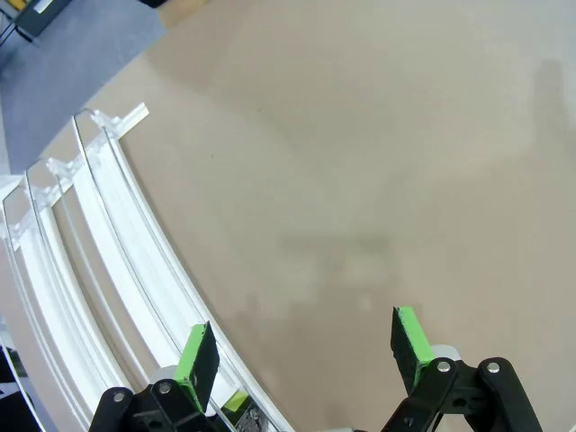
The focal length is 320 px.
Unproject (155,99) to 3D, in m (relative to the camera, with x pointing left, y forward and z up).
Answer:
(0.138, 0.285, 0.132)

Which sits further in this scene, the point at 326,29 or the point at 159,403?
the point at 326,29

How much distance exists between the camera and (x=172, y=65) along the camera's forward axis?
0.288 meters

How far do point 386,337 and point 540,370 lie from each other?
152mm

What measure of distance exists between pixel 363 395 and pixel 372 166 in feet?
0.591

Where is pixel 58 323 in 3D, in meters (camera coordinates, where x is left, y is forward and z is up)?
(0.246, 0.267, -0.095)

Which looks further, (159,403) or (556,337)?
(556,337)

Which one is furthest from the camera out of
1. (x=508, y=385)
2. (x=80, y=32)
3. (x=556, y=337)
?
(x=80, y=32)

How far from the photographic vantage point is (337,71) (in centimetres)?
26.3

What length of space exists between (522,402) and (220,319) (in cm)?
22.0

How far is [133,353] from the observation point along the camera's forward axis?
255 mm

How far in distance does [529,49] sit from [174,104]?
0.375 m

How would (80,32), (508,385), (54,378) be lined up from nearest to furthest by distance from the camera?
(508,385)
(54,378)
(80,32)

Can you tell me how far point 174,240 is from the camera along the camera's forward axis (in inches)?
10.34

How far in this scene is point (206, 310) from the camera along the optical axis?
0.815 ft

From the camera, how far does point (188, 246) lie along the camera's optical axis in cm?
26.1

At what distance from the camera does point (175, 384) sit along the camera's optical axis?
0.306 ft

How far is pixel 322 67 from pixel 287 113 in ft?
0.183

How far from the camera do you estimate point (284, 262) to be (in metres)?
0.249

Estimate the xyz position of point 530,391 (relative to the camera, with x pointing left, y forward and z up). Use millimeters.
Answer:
(-205, 206, -138)

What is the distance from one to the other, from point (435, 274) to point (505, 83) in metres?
0.197

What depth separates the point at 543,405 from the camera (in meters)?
0.201

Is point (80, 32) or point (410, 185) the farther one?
point (80, 32)
